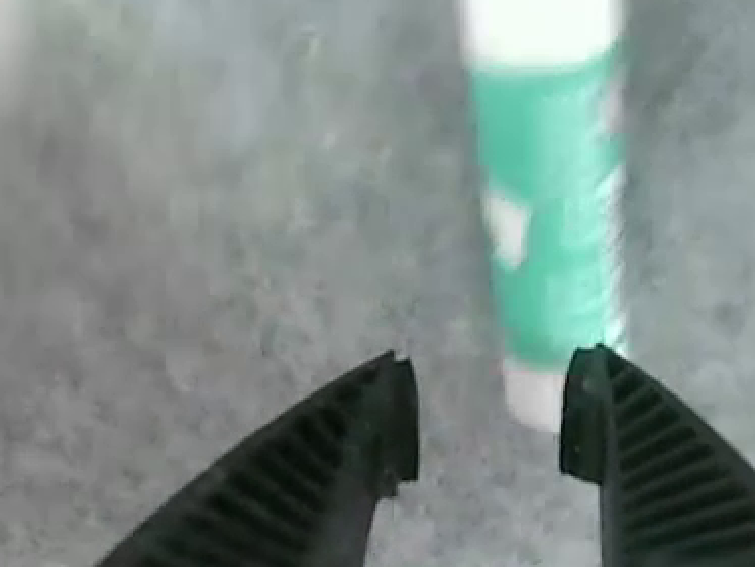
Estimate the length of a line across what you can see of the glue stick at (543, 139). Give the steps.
Physical size ~ 2.0 cm
Edges: (477, 139), (620, 139)
Apparent size = 620 - 477 = 143 px
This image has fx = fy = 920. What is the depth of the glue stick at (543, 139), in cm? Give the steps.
Depth = focal length * physical size / apparent size = 920 * 2.0 / 143 = 12.9 cm
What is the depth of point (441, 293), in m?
0.149
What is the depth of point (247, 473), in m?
0.099
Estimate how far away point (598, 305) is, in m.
0.138
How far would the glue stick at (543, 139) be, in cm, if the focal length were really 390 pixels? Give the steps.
Depth = focal length * physical size / apparent size = 390 * 2.0 / 143 = 5.5 cm
